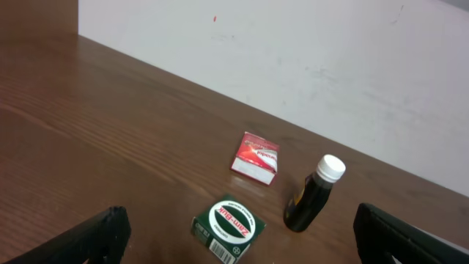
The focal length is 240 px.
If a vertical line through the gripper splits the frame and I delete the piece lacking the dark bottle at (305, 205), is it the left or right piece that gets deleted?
left
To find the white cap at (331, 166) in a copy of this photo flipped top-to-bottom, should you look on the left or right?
right
